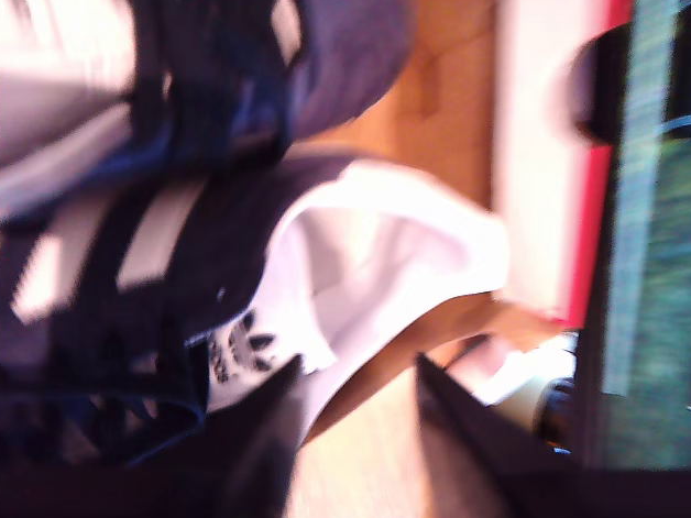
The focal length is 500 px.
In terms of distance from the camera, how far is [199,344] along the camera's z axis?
5.50 inches

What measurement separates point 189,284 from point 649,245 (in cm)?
18.0

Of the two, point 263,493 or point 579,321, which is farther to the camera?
point 579,321

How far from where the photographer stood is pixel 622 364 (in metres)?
0.238

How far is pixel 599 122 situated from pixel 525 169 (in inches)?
1.35

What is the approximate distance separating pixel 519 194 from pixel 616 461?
0.511 feet

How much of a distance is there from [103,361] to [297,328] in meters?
0.054

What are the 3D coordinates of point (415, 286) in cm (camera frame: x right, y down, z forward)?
(2.7, 1.1, 19.5)

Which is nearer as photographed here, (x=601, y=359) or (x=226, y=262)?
(x=226, y=262)

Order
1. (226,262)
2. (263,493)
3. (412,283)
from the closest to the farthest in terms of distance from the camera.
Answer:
(263,493), (226,262), (412,283)

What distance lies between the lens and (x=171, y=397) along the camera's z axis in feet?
0.443

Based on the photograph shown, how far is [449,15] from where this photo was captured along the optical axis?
220mm

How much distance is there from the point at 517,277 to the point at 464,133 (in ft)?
0.242

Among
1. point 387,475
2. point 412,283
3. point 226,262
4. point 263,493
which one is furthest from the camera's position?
point 387,475

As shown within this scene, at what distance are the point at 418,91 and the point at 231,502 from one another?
0.213 metres

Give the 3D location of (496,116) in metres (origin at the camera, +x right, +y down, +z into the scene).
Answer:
(0.066, -0.062, 0.217)

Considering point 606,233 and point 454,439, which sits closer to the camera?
point 454,439

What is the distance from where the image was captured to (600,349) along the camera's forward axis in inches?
9.53

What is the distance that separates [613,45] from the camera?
0.179 meters

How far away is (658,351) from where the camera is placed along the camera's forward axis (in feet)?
0.729

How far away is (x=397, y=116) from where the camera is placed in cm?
25.9

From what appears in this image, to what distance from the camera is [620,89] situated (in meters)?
0.184

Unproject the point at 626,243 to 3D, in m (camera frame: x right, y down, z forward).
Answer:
(0.118, -0.006, 0.210)
